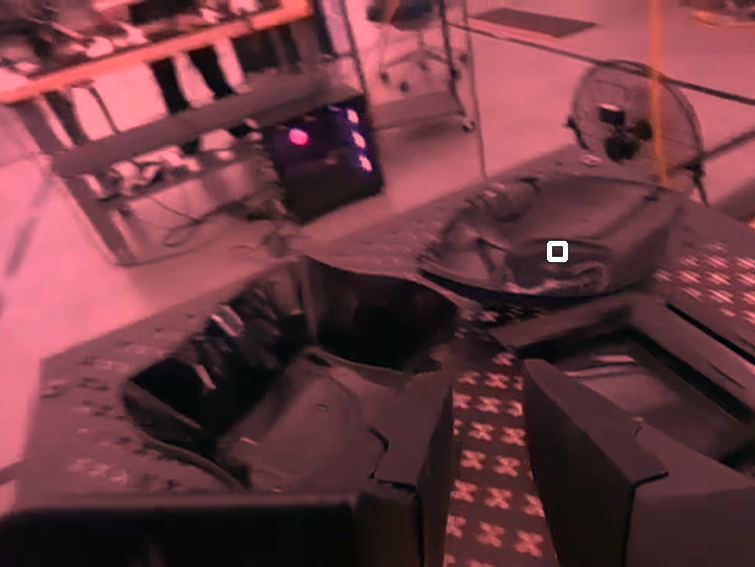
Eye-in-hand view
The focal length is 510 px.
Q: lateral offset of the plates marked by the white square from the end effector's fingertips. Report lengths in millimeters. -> right 37 mm
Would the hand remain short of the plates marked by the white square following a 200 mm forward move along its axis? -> no
